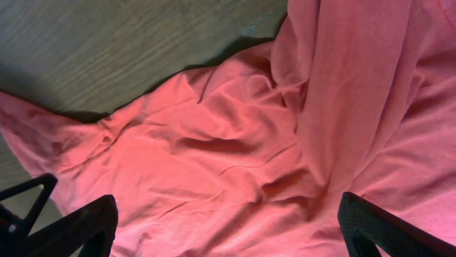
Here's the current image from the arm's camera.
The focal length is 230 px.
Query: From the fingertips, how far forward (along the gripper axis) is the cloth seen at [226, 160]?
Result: Approximately 15.9 centimetres
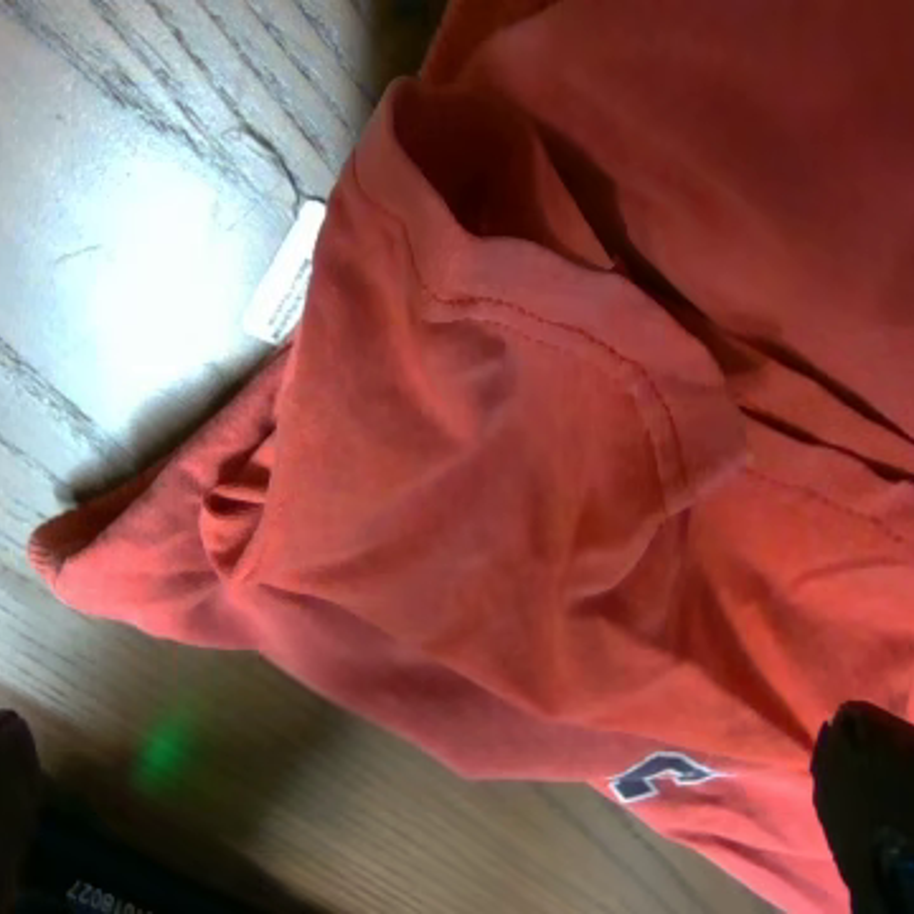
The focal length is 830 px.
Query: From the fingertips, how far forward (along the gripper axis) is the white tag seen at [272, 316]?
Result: Approximately 9.4 centimetres
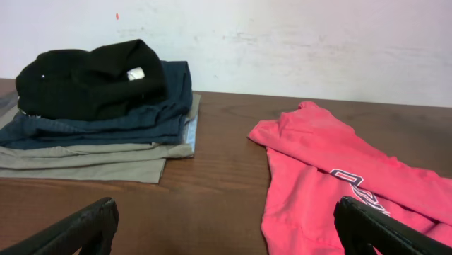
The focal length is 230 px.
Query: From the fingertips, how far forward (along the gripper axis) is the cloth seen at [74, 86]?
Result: Approximately 28.4 centimetres
